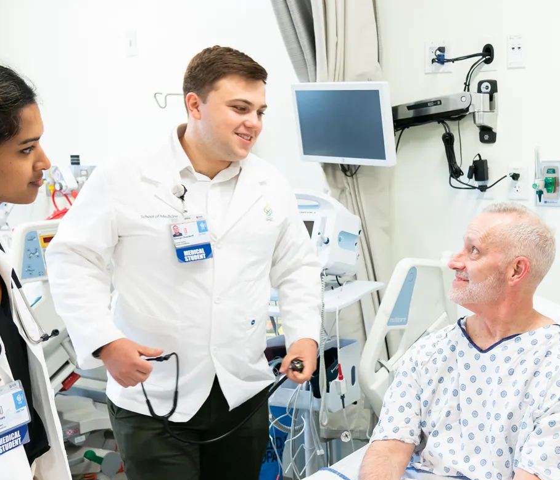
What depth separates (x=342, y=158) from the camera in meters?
2.98

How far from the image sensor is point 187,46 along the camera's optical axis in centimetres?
367

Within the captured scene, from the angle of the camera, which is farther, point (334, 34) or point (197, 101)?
point (334, 34)

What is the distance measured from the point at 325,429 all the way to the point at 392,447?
819mm

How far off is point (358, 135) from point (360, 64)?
289 millimetres

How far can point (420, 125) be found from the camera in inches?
118

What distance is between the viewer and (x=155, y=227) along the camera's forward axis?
72.7 inches

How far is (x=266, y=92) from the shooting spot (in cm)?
352

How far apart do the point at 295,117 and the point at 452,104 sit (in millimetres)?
720

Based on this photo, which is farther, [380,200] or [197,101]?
[380,200]

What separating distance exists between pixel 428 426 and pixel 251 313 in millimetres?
515

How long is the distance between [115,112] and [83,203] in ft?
7.50

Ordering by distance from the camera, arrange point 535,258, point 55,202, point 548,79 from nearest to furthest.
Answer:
point 535,258 → point 548,79 → point 55,202

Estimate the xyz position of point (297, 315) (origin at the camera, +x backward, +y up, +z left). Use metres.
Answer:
(-2.02, -0.20, -0.05)

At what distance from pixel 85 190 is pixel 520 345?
3.63 ft

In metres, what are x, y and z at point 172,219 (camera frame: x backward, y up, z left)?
(-1.87, 0.05, 0.27)

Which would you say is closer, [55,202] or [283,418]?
[283,418]

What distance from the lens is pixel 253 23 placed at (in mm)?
3434

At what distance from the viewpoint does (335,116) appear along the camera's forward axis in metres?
2.93

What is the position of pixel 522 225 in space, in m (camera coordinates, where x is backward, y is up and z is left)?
(-1.75, 0.03, -0.55)

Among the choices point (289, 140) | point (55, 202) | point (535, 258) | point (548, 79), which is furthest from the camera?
point (55, 202)

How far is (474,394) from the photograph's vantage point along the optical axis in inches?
68.1

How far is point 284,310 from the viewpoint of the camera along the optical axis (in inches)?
80.4
